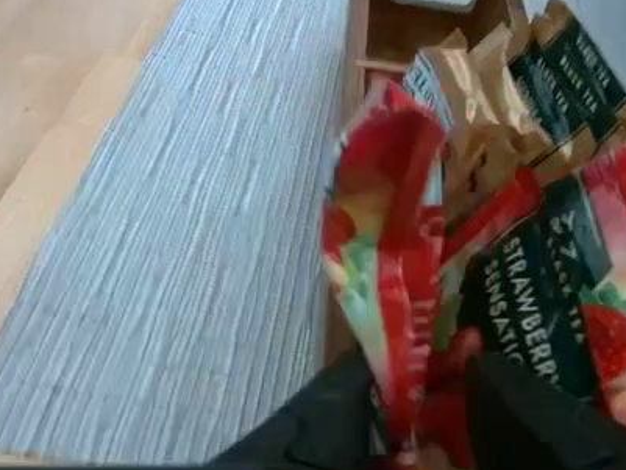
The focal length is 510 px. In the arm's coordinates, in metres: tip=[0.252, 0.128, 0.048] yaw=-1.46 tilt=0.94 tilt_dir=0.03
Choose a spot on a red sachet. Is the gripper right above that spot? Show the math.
Red sachet: at (389, 259)
Going straight down, the gripper lands at: (416, 362)
Offset right in the image ~ -0.007 m
Offset up in the image ~ 0.015 m
Image right, in the arm's axes = (cos(yaw), sin(yaw)) = (cos(-1.46), sin(-1.46)) = (0.111, -0.994)
Image up, in the arm's axes = (-sin(yaw), cos(yaw)) = (0.994, 0.111)
Move = offset right * image right + offset up * image up = -0.007 * (0.111, -0.994) + 0.015 * (0.994, 0.111) = (0.014, 0.009) m
New position = tip + move = (0.252, 0.128) + (0.014, 0.009) = (0.266, 0.137) m
Distance to move = sqrt(0.014**2 + 0.009**2) = 0.017 m
Lined up (within 0.02 m)? 0.017 < 0.02, so yes
